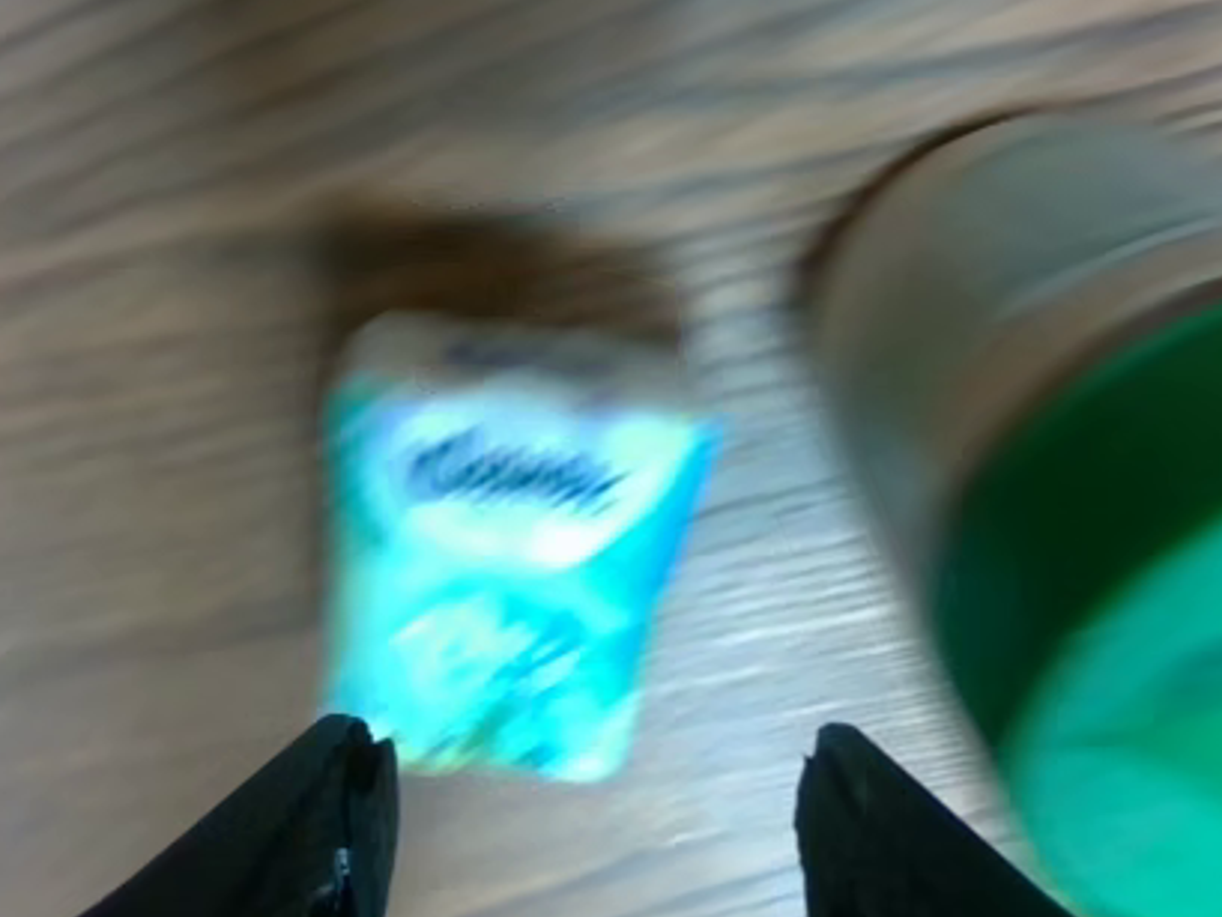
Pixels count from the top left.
what is distance of the mint green packet to the camera
I need it in mm. No need to be exact.
123 millimetres
From this photo, how wide is the mint green packet (mm)? No need to be exact.
48 millimetres
